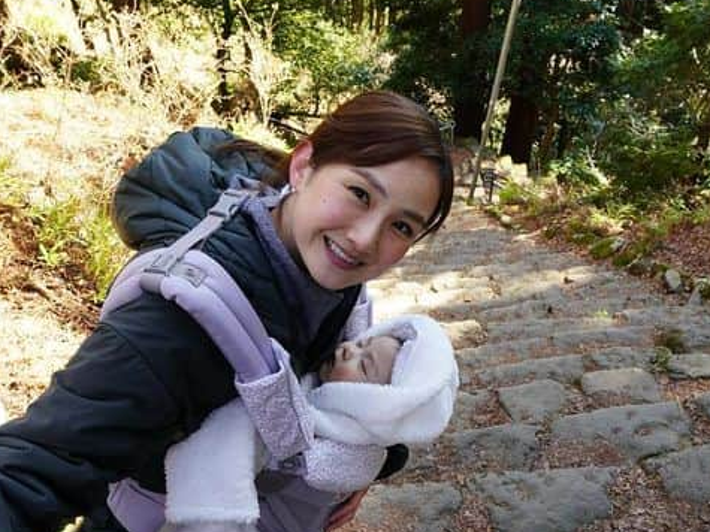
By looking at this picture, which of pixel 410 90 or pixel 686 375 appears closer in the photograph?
pixel 686 375

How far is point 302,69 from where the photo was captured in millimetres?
14543

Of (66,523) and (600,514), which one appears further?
(600,514)

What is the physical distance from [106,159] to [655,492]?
4.15 metres

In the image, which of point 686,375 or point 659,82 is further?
point 659,82

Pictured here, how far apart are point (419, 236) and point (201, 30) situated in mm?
8502

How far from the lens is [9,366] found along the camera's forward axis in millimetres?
2586

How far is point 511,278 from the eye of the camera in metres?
6.83

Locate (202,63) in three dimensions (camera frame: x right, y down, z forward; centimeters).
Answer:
(-173, -222, 736)

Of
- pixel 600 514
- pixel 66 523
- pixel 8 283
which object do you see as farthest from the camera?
pixel 8 283

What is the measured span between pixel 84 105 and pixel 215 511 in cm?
547

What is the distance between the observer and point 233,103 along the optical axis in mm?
9164

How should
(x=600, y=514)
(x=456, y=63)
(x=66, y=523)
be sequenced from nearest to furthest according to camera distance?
(x=66, y=523), (x=600, y=514), (x=456, y=63)

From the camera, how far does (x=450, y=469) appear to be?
9.84ft

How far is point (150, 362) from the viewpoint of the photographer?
111 centimetres

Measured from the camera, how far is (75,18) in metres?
8.41

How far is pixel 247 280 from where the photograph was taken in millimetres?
1342

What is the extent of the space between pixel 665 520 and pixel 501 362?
6.12ft

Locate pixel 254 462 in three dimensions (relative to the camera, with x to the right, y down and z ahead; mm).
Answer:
(-201, 395, 1230)

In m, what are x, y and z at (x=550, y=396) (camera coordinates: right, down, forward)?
(1.09, 0.75, 3.54)

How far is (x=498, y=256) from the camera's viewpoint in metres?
8.12

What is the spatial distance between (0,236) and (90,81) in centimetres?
419

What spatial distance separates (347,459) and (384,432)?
98 mm
